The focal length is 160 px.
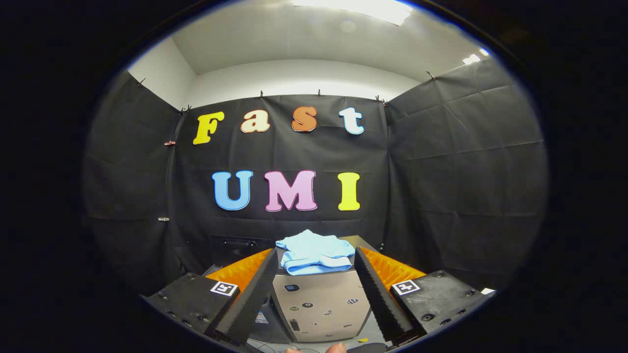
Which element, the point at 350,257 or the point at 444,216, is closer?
the point at 350,257

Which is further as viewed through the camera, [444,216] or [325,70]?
[325,70]

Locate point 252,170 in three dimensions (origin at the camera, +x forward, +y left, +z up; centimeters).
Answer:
(107.5, 46.7, 10.2)

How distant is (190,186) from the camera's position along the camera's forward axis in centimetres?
98.3

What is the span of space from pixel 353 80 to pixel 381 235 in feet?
6.086

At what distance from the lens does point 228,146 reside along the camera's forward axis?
1.053 m

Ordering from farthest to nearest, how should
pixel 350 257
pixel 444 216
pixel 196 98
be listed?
pixel 196 98 → pixel 444 216 → pixel 350 257

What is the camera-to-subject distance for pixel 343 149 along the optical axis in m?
1.156

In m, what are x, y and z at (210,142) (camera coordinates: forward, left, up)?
(1.032, 0.860, 0.364)

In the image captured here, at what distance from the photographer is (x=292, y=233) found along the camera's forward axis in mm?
1063

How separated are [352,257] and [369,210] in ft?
2.445

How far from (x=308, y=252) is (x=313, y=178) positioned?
714 millimetres

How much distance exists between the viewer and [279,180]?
1.098 metres

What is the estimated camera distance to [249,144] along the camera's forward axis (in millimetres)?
1078

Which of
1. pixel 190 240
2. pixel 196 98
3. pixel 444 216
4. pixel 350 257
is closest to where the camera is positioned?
pixel 350 257

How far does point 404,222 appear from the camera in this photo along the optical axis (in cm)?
101.0

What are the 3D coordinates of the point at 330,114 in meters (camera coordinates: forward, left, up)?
(1.157, -0.093, 0.617)

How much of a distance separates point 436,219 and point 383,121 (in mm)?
979

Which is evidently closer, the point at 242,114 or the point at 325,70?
the point at 242,114

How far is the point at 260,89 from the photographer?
132.2 cm

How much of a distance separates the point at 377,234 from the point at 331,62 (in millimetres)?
2248

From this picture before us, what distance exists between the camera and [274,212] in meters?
1.071

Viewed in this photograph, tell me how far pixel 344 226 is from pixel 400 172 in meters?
0.626
